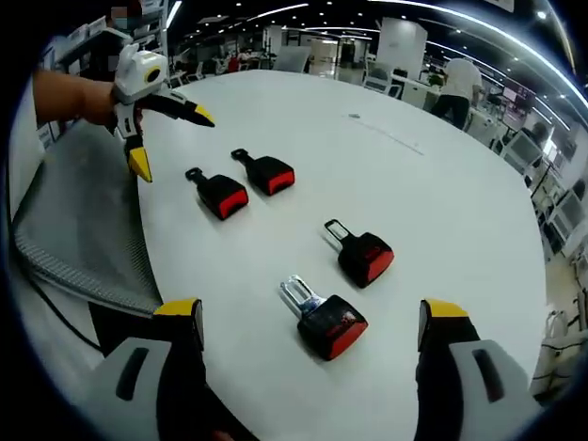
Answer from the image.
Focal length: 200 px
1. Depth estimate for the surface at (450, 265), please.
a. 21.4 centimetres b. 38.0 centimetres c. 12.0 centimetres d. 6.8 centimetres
a
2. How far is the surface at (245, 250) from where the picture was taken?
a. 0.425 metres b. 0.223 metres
b
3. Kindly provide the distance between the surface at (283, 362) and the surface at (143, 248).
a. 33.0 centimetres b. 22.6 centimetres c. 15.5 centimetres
b
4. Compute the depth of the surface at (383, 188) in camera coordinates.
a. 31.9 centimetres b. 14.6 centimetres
a
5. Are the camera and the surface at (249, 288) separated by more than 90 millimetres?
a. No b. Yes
b
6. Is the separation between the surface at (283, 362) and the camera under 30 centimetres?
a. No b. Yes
b
